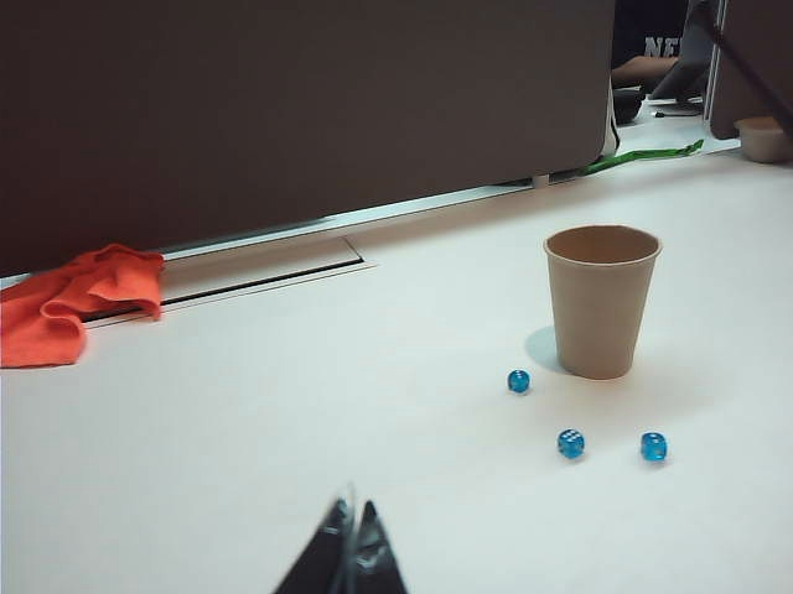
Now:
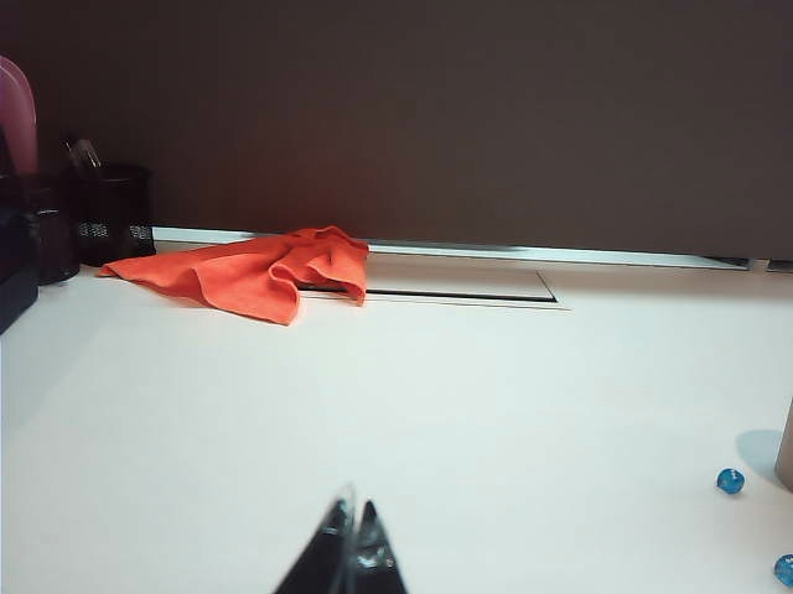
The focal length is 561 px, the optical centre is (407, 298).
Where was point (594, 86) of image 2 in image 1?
[341, 44]
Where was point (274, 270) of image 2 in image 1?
[47, 308]
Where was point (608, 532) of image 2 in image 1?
[414, 463]
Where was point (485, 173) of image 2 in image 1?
[262, 152]
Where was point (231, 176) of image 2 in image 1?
out of view
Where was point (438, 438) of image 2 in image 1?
[246, 430]
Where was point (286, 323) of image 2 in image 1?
[72, 361]
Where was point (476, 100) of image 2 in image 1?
[227, 80]
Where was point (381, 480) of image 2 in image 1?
[186, 492]
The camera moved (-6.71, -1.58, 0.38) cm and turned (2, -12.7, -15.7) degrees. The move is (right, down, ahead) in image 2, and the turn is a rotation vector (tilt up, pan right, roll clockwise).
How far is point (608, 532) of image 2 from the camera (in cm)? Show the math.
Same point in image 1: (414, 463)
Lens distortion: small
Without the rotation = (414, 463) rotated by (-2, 12.7, 15.7) degrees = (490, 501)
Shift in x = 490 - 608 = -118 px
Pixels from centre = 490 - 407 = 83 px
Depth = (focal length * move right - pixels from centre * move ahead) / shift = (561 * (-6.71) - 83 * 0.38) / (-118) = (-3764.31 - 31.54) / (-118) = -3795.85 / (-118) = 32.2 cm
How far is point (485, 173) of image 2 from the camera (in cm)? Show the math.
Same point in image 1: (262, 152)
Lens distortion: small
Without the rotation = (262, 152) rotated by (-2, 12.7, 15.7) degrees = (429, 160)
Shift in x = 429 - 485 = -56 px
Pixels from centre = 429 - 407 = 22 px
Depth = (focal length * move right - pixels from centre * move ahead) / shift = (561 * (-6.71) - 22 * 0.38) / (-56) = (-3764.31 - 8.36) / (-56) = -3772.67 / (-56) = 67.4 cm
